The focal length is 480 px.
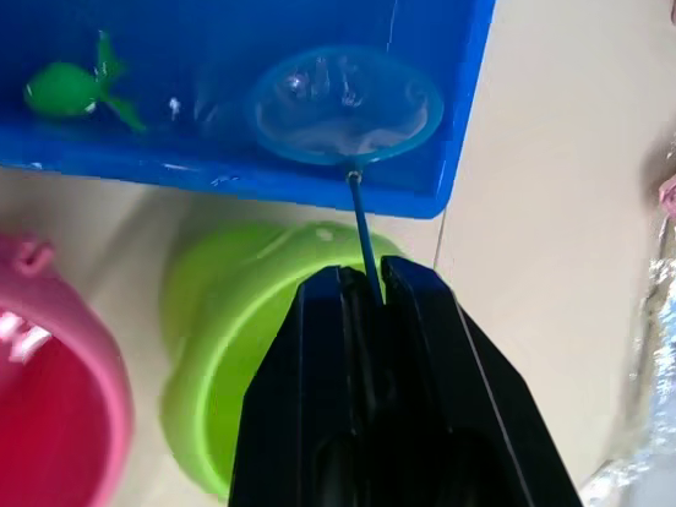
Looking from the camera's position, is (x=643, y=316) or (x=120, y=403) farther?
(x=643, y=316)

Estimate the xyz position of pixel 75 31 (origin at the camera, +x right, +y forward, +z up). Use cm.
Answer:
(-9.5, 16.7, 8.0)

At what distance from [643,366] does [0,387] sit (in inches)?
22.72

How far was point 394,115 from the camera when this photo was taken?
176mm

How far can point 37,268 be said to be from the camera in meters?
0.145

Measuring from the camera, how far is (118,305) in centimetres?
21.3

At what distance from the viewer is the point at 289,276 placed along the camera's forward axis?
16.2cm

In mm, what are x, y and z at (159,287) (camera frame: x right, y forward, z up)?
(-81, 219, -15)

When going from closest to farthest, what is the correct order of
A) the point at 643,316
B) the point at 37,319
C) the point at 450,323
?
the point at 450,323 → the point at 37,319 → the point at 643,316

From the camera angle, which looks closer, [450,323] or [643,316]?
[450,323]

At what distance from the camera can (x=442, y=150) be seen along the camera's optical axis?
19.8cm

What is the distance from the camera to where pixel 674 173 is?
46.4 centimetres

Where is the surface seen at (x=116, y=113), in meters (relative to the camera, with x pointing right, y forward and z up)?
(-0.085, 0.181, 0.054)

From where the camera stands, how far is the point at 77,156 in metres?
0.134

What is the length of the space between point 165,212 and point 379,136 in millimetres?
101

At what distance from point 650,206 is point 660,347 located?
0.518ft

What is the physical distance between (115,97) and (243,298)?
9.6cm

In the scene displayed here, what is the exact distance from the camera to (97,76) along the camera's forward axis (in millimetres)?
174

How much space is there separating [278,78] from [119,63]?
0.201 ft

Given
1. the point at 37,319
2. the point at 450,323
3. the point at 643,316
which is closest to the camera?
the point at 450,323

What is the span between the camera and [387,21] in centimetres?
23.3

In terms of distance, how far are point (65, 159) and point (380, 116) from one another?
4.13 inches

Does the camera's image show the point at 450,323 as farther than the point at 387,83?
No
